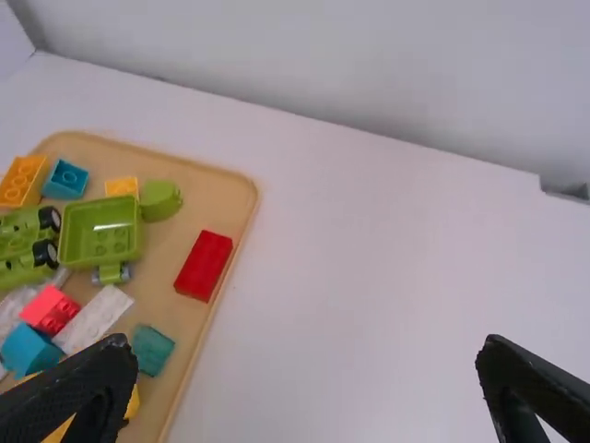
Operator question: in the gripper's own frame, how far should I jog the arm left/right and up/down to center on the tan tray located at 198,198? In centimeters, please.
The alignment correction needed for the tan tray located at 198,198 in the end effector's frame is 11.6 cm to the left and 7.7 cm down.
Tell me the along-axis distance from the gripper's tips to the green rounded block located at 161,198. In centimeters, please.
26.3 cm ahead.
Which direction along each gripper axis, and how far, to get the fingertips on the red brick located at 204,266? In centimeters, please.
It's 9.3 cm to the left, 11.1 cm down and 21.5 cm forward.
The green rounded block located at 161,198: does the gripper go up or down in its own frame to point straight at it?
Move down.
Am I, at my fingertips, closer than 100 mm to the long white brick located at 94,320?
No.
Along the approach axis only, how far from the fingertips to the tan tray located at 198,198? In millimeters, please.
301 mm.
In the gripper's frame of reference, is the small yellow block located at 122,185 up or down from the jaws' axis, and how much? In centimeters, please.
Move the gripper 5.6 cm down.
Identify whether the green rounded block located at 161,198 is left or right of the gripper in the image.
That's left.
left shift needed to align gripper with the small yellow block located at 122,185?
Yes.
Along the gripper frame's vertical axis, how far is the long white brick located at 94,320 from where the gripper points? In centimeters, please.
Move the gripper 14.0 cm down.
